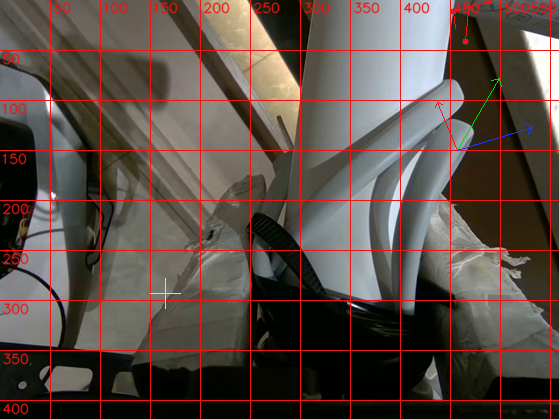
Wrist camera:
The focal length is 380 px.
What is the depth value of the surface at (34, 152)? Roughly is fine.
28 inches
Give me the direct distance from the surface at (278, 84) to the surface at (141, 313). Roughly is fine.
29 inches
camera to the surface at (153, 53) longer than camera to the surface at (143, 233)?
no
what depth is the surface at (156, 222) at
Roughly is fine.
40 inches
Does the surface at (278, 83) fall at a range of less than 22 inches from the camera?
no
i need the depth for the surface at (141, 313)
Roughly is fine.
43 inches
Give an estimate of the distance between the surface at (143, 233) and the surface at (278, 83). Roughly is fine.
21 inches
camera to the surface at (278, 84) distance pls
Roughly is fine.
40 inches
